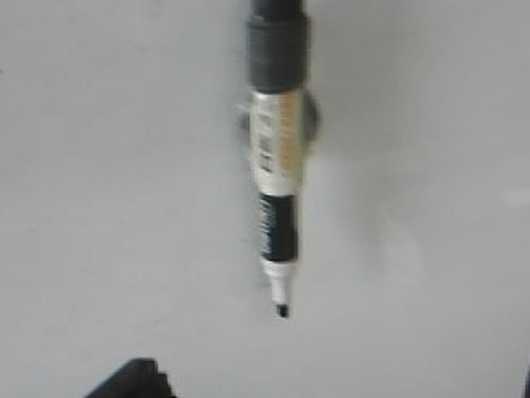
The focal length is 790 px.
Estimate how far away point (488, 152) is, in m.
0.31
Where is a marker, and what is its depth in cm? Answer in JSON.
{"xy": [277, 26], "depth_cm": 24.8}
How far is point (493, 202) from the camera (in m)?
0.33
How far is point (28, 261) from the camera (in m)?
0.31
